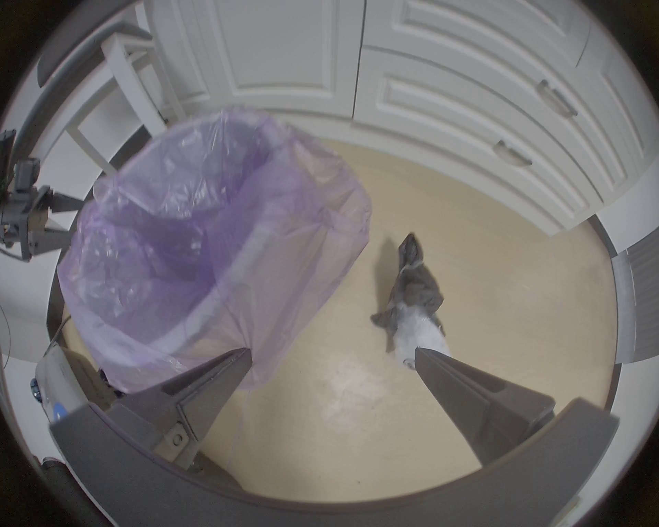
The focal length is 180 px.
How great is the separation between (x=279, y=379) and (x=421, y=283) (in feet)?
0.873

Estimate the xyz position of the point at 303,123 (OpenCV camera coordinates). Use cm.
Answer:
(-7.4, -39.9, 42.4)

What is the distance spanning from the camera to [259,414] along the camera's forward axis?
0.778ft

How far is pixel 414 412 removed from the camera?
24.1cm

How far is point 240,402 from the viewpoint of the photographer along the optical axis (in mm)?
241

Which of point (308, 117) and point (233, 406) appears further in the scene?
point (308, 117)

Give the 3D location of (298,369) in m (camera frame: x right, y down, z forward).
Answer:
(-0.052, 0.176, 0.268)

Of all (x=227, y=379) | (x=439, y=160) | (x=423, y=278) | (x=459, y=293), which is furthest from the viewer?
(x=439, y=160)

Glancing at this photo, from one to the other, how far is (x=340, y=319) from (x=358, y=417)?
0.177 m

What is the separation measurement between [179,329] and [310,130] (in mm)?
563

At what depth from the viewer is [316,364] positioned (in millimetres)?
272

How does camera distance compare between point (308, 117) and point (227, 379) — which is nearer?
point (227, 379)

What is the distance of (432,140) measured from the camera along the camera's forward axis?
34.1 cm

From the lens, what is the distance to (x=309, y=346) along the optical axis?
0.932ft

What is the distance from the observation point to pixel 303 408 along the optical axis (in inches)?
9.66

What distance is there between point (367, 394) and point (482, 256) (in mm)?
392

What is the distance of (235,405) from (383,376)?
0.871 feet

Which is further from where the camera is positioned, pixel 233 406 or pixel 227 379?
pixel 233 406

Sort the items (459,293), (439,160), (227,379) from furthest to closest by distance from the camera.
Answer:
(439,160) → (459,293) → (227,379)

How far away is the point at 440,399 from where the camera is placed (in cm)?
6.2

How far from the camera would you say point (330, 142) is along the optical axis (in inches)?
17.76

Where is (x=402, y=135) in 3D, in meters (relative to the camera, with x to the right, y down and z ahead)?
(0.182, -0.323, 0.369)

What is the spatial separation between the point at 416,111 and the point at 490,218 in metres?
0.342
